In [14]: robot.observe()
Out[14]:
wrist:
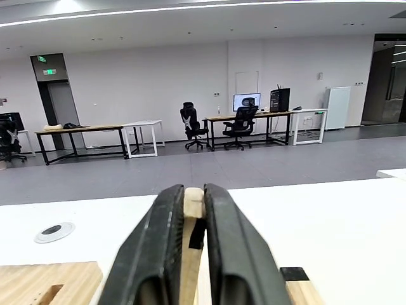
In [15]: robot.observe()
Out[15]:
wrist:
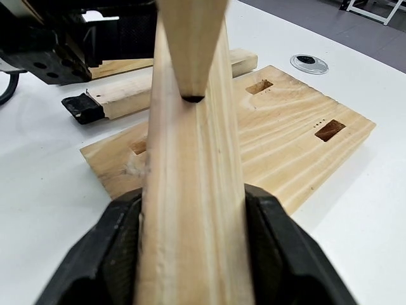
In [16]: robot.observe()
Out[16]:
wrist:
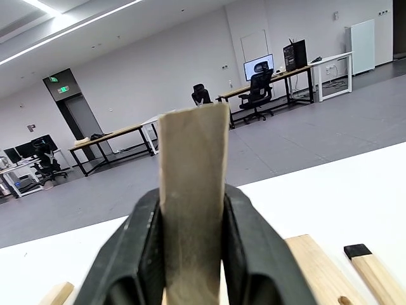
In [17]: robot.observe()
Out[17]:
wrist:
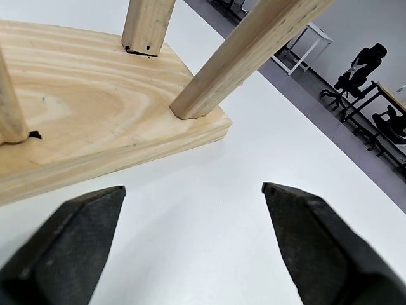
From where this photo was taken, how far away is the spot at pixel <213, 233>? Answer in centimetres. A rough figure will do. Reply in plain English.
That's 15 centimetres.
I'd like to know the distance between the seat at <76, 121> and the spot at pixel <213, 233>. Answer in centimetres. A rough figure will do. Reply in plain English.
It's about 13 centimetres.
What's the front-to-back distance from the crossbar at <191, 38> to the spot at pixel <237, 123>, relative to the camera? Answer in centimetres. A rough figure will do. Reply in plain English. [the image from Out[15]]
4 centimetres more distance.
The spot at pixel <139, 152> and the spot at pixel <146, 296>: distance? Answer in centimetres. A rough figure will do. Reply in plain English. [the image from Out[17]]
Approximately 9 centimetres.
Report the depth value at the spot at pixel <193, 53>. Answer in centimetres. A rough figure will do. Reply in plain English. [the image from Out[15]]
It's roughly 6 centimetres from the lens.
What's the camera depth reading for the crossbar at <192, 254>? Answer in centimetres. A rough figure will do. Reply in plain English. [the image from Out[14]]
Depth: 9 centimetres.
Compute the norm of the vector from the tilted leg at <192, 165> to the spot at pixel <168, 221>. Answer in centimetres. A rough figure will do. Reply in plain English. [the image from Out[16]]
About 2 centimetres.
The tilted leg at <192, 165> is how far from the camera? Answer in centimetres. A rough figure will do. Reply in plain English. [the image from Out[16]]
Approximately 7 centimetres.
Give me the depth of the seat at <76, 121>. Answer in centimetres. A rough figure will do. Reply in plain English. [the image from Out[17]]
13 centimetres from the camera.
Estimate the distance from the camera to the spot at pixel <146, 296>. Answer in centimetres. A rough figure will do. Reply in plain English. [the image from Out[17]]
Somewhere near 11 centimetres.
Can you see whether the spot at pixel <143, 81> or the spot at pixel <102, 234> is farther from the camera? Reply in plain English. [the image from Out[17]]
The spot at pixel <143, 81> is the farther one.
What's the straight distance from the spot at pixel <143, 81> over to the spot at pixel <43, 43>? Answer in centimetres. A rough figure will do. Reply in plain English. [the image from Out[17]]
Somewhere around 8 centimetres.
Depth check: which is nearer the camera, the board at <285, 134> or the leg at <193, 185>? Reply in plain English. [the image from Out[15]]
The leg is nearer the lens.
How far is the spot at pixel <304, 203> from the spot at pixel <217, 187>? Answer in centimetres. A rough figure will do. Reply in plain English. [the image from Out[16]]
Just about 34 centimetres.
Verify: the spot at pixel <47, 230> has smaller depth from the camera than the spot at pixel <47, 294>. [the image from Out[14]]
no
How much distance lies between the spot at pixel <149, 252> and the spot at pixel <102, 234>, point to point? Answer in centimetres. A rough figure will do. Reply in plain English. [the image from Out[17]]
6 centimetres
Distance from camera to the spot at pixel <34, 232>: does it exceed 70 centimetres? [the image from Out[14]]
no
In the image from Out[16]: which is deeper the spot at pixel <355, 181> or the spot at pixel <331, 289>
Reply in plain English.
It's the spot at pixel <355, 181>.
